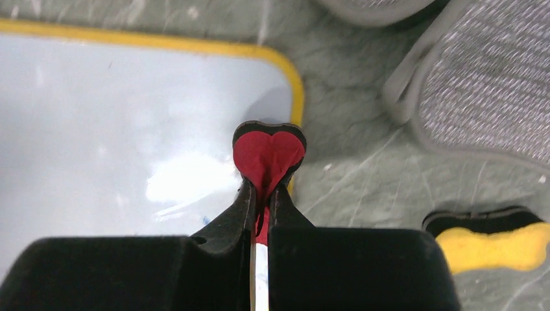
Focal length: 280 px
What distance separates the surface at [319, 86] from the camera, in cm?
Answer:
14.9 cm
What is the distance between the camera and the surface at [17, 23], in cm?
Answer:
13.4 cm
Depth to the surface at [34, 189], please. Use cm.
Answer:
17.0 cm
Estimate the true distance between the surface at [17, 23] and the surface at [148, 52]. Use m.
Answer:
0.062 m
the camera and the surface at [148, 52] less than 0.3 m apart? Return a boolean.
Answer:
True
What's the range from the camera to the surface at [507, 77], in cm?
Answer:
13.3 cm
